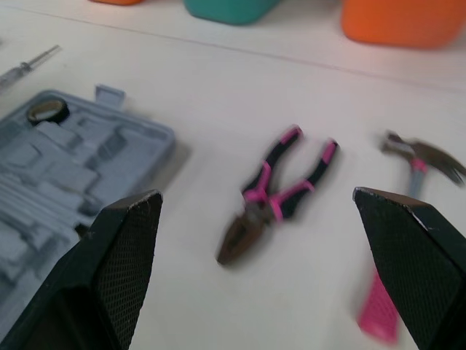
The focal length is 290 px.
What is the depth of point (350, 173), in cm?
25.8
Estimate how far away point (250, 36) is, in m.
0.437
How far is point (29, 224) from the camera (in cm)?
23.5
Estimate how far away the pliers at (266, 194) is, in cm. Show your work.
Actual size ≈ 4.5 cm
Endpoints: (250, 183), (293, 213)
Apparent size = sqrt((293 - 250)^2 + (213 - 183)^2) = 52 px
Depth = focal length * actual size / apparent size = 290 * 4.5 / 52 = 25.1 cm
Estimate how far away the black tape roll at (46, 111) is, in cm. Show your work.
Actual size ≈ 4.9 cm
Endpoints: (27, 113), (68, 109)
Apparent size = sqrt((68 - 27)^2 + (113 - 109)^2) = 41 px
Depth = focal length * actual size / apparent size = 290 * 4.9 / 41 = 34.7 cm
